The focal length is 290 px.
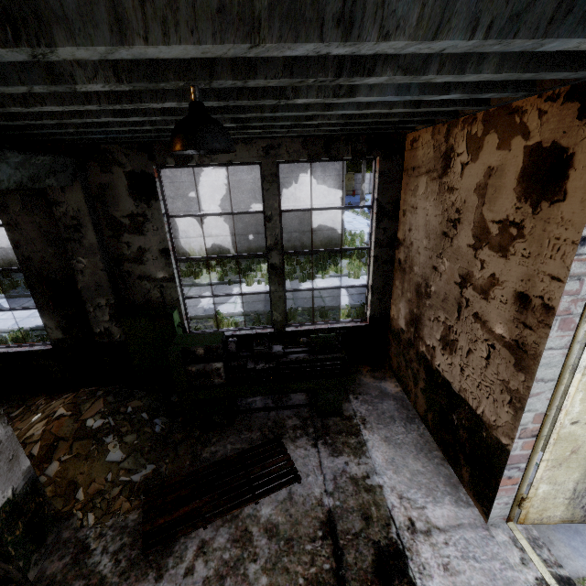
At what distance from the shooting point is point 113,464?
13.8 ft

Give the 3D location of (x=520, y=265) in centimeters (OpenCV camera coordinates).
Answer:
(215, -26, 277)

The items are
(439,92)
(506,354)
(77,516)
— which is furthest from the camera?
(77,516)

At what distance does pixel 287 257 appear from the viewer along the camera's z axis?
14.8 metres

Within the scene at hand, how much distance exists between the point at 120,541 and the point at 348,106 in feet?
17.8

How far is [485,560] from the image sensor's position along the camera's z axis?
3.18 metres

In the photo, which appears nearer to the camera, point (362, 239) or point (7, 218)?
point (7, 218)

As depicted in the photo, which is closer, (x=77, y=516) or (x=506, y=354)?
(x=506, y=354)

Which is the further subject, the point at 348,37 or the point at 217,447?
the point at 217,447

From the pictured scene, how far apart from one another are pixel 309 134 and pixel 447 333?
3.48 m

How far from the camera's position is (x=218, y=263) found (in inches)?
576

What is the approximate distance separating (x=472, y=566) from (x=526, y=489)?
4.93 feet

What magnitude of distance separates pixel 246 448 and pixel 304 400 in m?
1.38

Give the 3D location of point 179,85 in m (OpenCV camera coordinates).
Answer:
(-0.70, -1.29, 1.82)

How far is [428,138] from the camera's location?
4.17 m

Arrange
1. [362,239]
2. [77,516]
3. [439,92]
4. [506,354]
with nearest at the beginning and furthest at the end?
[439,92] < [506,354] < [77,516] < [362,239]

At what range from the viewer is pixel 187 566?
3240 millimetres

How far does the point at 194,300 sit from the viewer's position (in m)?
10.5

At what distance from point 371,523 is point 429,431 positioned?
1.80 meters

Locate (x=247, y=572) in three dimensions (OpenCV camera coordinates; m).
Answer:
(-0.49, 3.02, 3.17)

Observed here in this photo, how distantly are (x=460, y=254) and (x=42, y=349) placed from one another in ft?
24.4

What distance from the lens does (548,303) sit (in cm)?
252

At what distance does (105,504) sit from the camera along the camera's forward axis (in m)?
3.88
